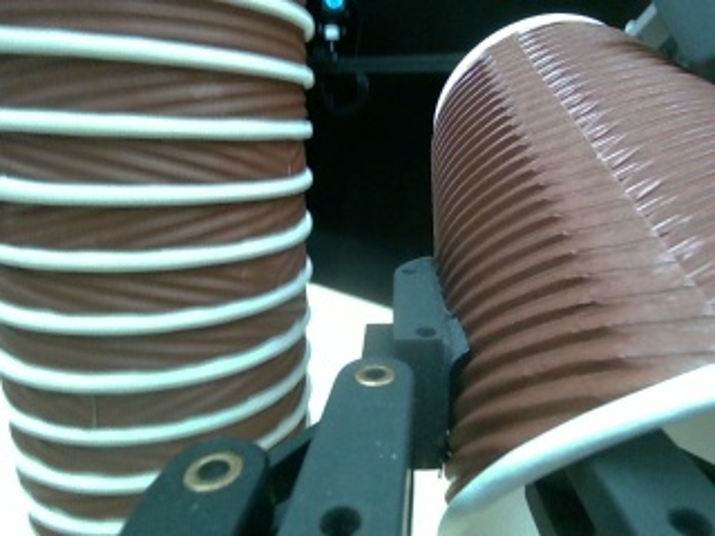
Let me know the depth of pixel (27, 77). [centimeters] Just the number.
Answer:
10.2
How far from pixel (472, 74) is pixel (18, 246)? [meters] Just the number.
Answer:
0.122
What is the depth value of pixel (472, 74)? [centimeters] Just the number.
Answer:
14.0
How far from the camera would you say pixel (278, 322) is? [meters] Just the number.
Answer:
0.137
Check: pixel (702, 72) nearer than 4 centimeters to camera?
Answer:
No.
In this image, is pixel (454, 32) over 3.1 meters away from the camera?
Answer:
No.
